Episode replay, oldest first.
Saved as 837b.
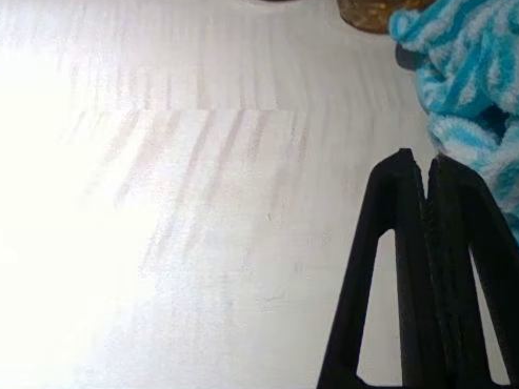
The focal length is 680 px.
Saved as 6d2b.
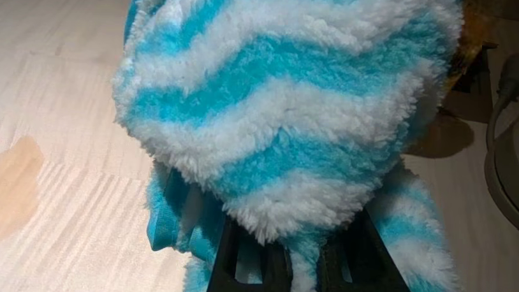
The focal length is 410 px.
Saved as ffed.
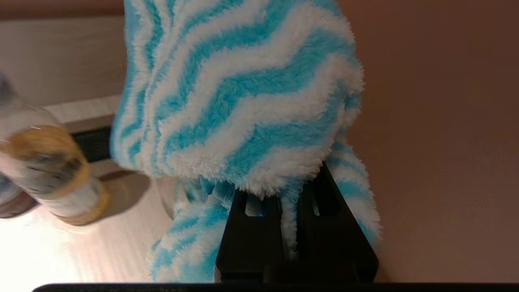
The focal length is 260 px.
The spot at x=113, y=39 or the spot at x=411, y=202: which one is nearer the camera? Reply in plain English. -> Between the spot at x=113, y=39 and the spot at x=411, y=202, the one more in the foreground is the spot at x=411, y=202.
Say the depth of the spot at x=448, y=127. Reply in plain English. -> The spot at x=448, y=127 lies at roughly 160 millimetres from the camera.
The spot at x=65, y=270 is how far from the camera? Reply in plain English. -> Measured from the camera, the spot at x=65, y=270 is 330 millimetres away.
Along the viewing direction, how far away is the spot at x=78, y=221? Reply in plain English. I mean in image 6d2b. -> The distance between the camera and the spot at x=78, y=221 comes out to 368 millimetres.
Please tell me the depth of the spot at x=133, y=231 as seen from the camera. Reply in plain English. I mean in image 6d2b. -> The range from the camera to the spot at x=133, y=231 is 364 millimetres.
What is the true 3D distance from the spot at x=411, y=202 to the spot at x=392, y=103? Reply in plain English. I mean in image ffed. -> The vector from the spot at x=411, y=202 to the spot at x=392, y=103 has a length of 76 millimetres.
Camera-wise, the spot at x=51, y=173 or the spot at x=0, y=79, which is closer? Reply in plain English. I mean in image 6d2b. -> Depth-wise, of the spot at x=51, y=173 and the spot at x=0, y=79, the nearer is the spot at x=51, y=173.
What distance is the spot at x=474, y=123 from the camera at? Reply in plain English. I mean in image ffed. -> From where the picture was taken, the spot at x=474, y=123 is about 147 millimetres away.
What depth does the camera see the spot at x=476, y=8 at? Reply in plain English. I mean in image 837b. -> The range from the camera to the spot at x=476, y=8 is 412 millimetres.
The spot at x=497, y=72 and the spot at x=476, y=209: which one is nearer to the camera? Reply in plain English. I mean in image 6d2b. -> Weighing the spot at x=497, y=72 against the spot at x=476, y=209 for camera distance, the nearer is the spot at x=476, y=209.
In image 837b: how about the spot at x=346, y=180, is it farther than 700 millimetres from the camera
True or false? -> false
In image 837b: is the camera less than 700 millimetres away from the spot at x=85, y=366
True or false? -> true
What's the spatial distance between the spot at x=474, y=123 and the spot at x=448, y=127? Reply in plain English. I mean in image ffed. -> A string stretched from the spot at x=474, y=123 to the spot at x=448, y=127 would measure 14 millimetres.
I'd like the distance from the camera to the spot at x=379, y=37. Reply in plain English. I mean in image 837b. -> The spot at x=379, y=37 appears at a camera distance of 513 millimetres.
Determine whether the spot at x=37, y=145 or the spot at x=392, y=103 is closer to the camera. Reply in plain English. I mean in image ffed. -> In the comparison between the spot at x=37, y=145 and the spot at x=392, y=103, the closer to the camera is the spot at x=392, y=103.
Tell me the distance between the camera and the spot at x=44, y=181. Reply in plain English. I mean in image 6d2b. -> The spot at x=44, y=181 sits 388 millimetres from the camera.
